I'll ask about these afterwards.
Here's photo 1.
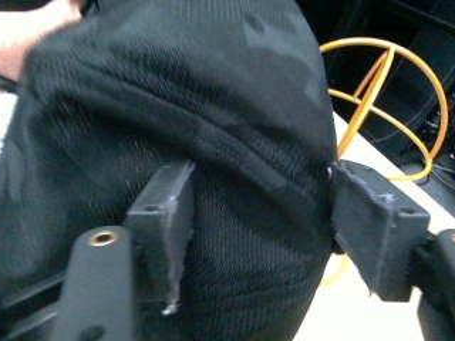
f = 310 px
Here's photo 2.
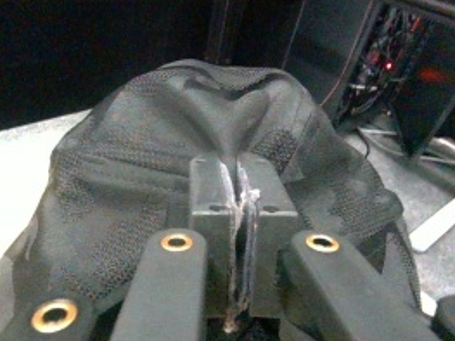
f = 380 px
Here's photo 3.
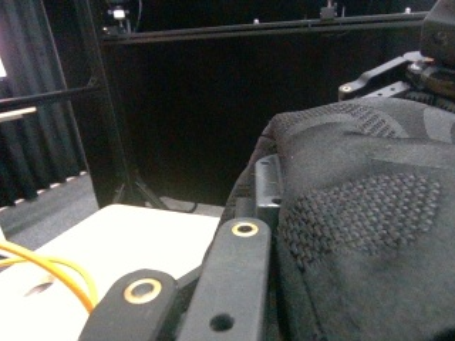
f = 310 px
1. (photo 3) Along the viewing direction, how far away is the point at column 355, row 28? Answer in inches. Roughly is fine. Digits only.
37
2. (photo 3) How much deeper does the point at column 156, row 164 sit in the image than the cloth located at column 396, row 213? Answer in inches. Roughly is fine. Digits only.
62
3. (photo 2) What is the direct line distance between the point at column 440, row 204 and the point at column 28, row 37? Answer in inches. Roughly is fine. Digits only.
67
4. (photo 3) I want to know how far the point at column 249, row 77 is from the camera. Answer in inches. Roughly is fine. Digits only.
49
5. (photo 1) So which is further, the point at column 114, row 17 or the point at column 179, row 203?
point at column 114, row 17
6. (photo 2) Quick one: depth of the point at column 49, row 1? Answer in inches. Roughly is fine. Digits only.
41
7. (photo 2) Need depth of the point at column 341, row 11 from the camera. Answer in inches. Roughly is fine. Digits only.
51
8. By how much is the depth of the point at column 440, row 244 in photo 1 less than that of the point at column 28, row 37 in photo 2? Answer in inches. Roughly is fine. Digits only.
39
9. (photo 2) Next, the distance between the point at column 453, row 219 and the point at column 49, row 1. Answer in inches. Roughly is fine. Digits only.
65
